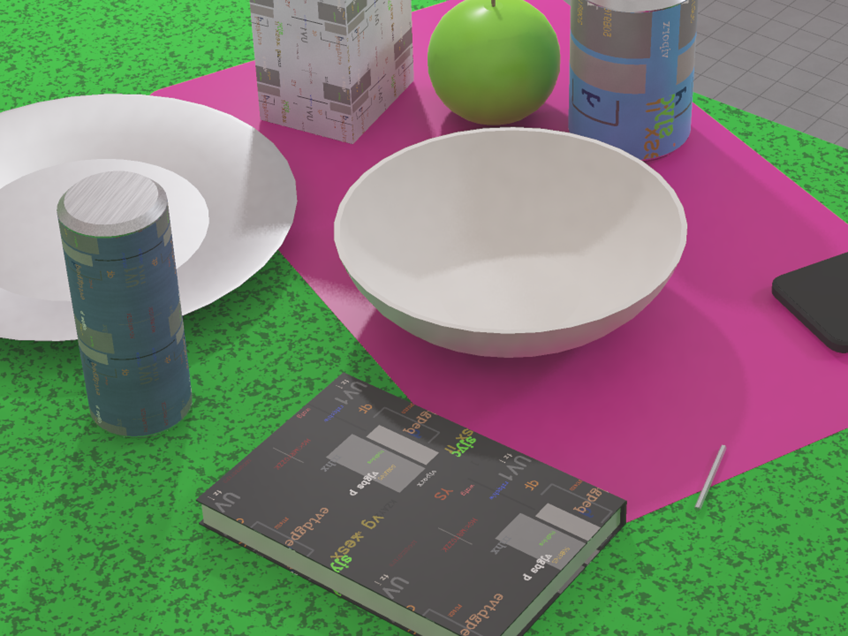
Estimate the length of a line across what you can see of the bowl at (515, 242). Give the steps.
Real span ≈ 18.5 cm
Endpoints: (335, 242), (685, 242)
Span in pixels = 685 - 335 = 350 px
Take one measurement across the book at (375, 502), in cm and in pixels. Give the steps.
Real span ≈ 17.2 cm
Endpoints: (255, 448), (565, 588)
Span in pixels = √((565 - 255)² + (588 - 448)²) = 340 px
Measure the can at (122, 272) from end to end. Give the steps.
Real span ≈ 13.9 cm
Endpoints: (106, 172), (150, 435)
Span in pixels = √((150 - 106)² + (435 - 172)²) = 267 px
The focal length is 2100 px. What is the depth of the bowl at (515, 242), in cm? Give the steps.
Distance = focal length × real span / span in pixels = 2100 × 18.5 / 350 = 111.0 cm
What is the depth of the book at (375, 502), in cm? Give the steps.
Distance = focal length × real span / span in pixels = 2100 × 17.2 / 340 = 106.2 cm
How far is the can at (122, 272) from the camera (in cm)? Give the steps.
Distance = focal length × real span / span in pixels = 2100 × 13.9 / 267 = 109.3 cm
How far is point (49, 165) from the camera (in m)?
1.263
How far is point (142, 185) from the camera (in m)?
1.014
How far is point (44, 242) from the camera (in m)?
1.201
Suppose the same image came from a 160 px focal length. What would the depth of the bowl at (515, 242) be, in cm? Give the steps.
Distance = focal length × real span / span in pixels = 160 × 18.5 / 350 = 8.5 cm
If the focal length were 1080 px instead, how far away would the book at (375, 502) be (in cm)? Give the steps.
Distance = focal length × real span / span in pixels = 1080 × 17.2 / 340 = 54.6 cm
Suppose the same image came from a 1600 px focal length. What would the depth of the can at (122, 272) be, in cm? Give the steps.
Distance = focal length × real span / span in pixels = 1600 × 13.9 / 267 = 83.3 cm
